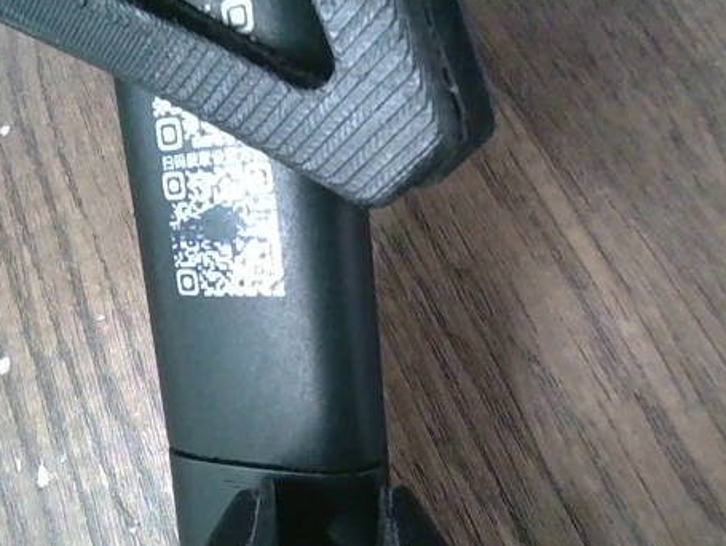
(1) In this picture, how far from the camera is the white QR code at (x=225, y=229)?
Solution: About 3.4 inches from the camera.
(2) please estimate depth for the point at (x=109, y=431)
Solution: 5.7 inches from the camera.
(3) Estimate the camera's range to the point at (x=42, y=171).
Solution: I'd estimate 6.7 inches.
(4) From this vantage point, how far off is the point at (x=56, y=300)?
Solution: Approximately 6.3 inches.
(5) is the point at (x=412, y=521) behind the point at (x=543, y=262) depth-wise
Solution: No.
(6) What is the distance between the camera and the point at (x=193, y=88)?
Solution: It's about 3.0 inches away.
(7) How far is the point at (x=543, y=262) away from the white QR code at (x=225, y=229)?
Solution: About 2.5 inches, straight-line.
(8) how far is it the point at (x=56, y=300) to the point at (x=193, y=88)
Solution: 4.2 inches
